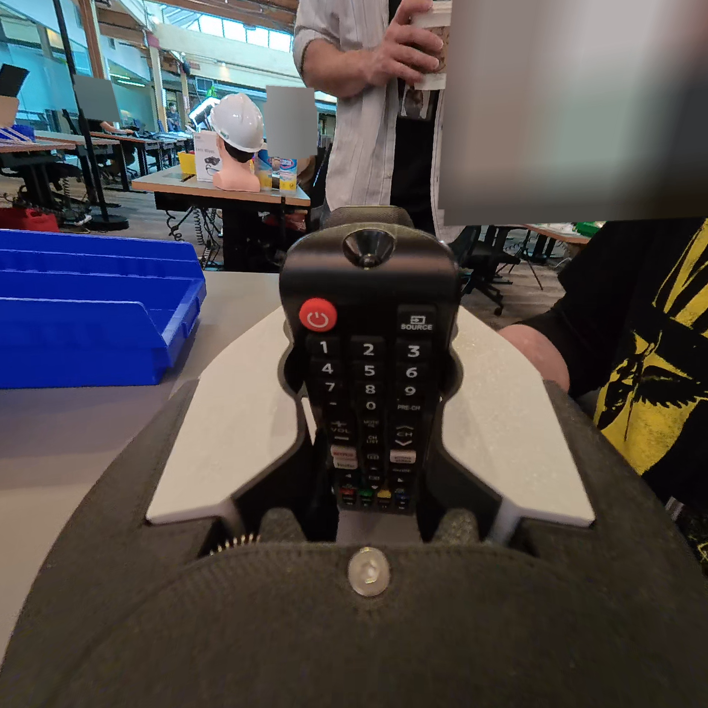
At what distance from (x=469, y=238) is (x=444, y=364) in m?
1.032

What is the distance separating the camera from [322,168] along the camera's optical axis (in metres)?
1.971

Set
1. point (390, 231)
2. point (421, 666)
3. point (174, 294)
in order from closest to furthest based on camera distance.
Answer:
point (421, 666) → point (390, 231) → point (174, 294)

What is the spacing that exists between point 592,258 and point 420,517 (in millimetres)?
315

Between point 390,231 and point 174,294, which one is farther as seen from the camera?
point 174,294

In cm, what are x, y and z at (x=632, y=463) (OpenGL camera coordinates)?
(23.0, -8.9, -27.9)

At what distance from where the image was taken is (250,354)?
10.0cm

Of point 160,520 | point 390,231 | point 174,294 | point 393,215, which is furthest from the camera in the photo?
point 174,294

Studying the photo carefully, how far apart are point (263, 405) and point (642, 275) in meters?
0.370

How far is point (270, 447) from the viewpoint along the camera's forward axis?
74mm

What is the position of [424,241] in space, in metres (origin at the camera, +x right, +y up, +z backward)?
(0.017, 0.028, -0.082)

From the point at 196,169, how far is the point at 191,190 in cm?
30.6

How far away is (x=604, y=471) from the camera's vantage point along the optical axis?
0.066 metres

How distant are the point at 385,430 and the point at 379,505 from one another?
5.1 centimetres

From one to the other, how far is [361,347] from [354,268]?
0.93 inches

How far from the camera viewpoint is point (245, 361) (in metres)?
0.097

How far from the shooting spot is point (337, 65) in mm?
710

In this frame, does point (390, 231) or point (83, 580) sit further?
point (390, 231)

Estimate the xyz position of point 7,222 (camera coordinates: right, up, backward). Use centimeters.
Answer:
(-251.1, 97.0, -257.0)

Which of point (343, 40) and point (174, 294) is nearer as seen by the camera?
point (174, 294)

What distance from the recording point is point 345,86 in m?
0.728

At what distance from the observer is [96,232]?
3400 millimetres

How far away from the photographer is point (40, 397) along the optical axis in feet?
1.144
